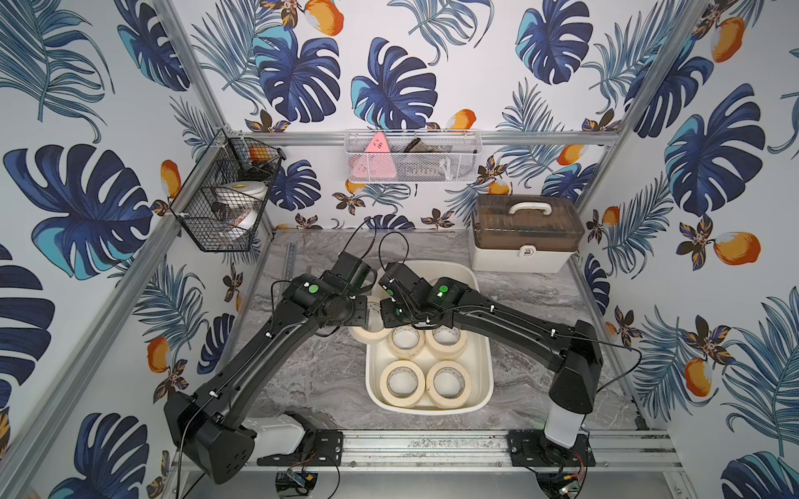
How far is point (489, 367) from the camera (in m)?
0.804
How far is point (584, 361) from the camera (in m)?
0.443
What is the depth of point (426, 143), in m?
0.942
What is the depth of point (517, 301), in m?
1.032
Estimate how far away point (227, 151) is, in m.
0.926
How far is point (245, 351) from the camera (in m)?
0.441
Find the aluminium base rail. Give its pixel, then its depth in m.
(469, 450), 0.769 m
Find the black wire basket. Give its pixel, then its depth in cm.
(219, 207), 95.8 cm
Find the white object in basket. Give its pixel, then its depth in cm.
(235, 201), 82.2 cm
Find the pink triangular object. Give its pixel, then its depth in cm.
(377, 162), 88.6 cm
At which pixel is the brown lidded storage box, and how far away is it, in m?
(529, 234), 0.984 m
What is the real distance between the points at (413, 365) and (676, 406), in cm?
64.9
